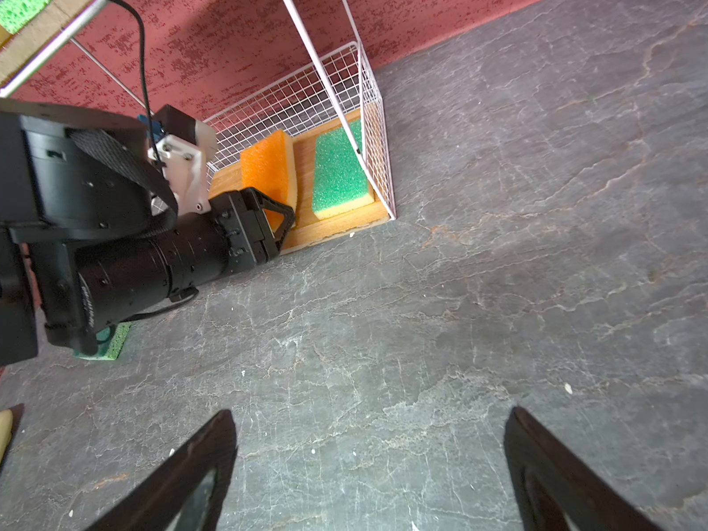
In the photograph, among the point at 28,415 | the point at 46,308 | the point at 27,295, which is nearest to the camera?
the point at 27,295

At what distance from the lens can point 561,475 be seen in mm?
67

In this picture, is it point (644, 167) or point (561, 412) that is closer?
point (561, 412)

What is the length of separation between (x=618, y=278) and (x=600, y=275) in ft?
0.036

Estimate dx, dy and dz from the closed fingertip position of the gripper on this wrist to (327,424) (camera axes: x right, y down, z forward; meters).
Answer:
(-0.026, 0.080, 0.167)

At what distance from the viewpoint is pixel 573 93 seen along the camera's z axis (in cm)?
29.1

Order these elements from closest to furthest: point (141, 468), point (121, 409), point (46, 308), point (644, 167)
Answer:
1. point (46, 308)
2. point (644, 167)
3. point (141, 468)
4. point (121, 409)

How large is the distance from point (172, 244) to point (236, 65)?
1.328ft

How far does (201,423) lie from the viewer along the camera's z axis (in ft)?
1.047

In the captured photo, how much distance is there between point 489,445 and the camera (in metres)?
0.208

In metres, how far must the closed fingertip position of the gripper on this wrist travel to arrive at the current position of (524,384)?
0.172

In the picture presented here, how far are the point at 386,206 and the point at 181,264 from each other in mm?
185

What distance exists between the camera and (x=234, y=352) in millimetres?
340

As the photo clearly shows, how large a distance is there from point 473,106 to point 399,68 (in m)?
0.150

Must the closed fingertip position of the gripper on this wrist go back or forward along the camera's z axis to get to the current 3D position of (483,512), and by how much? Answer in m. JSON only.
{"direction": "forward", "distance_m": 0.100}

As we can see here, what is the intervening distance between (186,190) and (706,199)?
0.413 m

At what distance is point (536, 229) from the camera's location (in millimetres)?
253

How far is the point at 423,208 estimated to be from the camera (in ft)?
1.025

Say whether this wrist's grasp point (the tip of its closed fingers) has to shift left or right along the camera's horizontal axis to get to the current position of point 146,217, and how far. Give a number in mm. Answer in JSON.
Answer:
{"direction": "left", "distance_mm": 133}

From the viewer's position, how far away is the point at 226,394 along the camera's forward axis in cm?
32.0

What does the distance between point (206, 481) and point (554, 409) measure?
21.5 centimetres

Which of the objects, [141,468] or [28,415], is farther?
[28,415]

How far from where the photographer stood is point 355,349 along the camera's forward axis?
0.281 metres

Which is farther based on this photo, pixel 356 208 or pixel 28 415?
pixel 28 415

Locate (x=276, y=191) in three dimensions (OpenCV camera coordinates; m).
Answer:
(-0.090, -0.081, 0.349)

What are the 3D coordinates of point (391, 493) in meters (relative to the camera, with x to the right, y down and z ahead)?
(0.028, 0.156, 0.222)

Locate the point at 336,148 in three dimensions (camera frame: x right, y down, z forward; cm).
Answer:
(-2.0, -13.2, 35.9)
